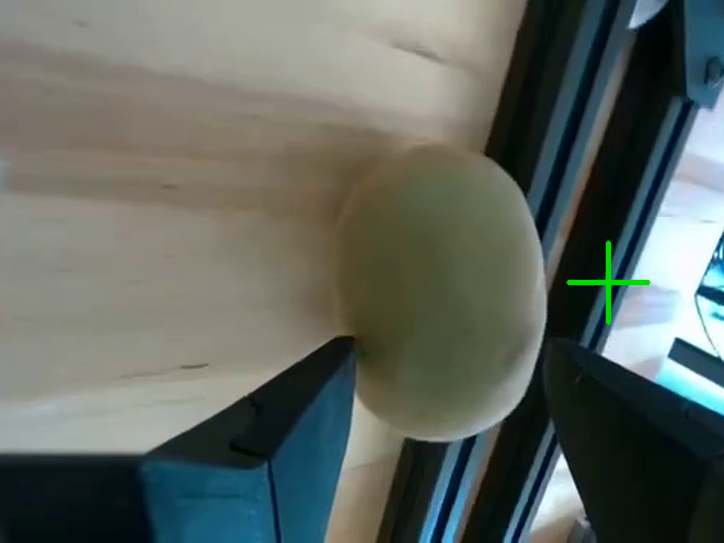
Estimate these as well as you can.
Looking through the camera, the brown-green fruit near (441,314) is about 0.103 m away.
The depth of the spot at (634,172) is 0.161 m.
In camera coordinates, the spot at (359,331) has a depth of 0.111 m.
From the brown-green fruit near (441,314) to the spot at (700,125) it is 0.181 m.
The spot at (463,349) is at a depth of 0.103 m.
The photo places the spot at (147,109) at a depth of 0.100 m.
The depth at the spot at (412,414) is 0.108 m.
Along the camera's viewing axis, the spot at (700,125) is 0.202 m out.
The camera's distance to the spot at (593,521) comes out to 0.081 m.
